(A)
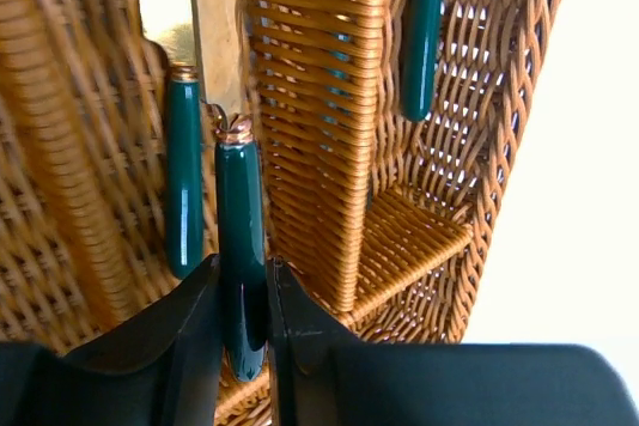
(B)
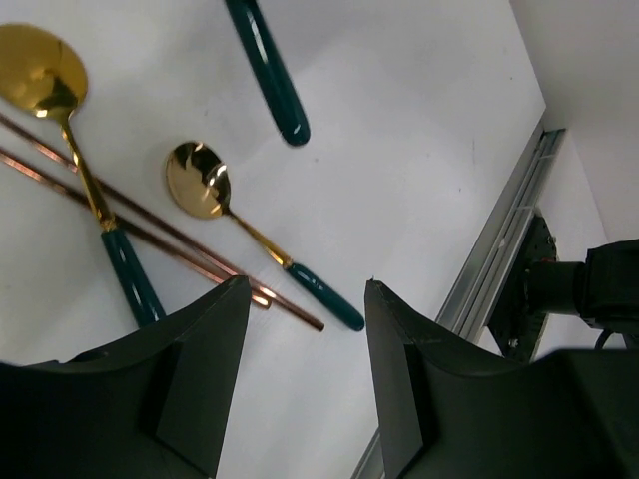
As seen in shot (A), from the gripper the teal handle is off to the right.
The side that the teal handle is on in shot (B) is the left.
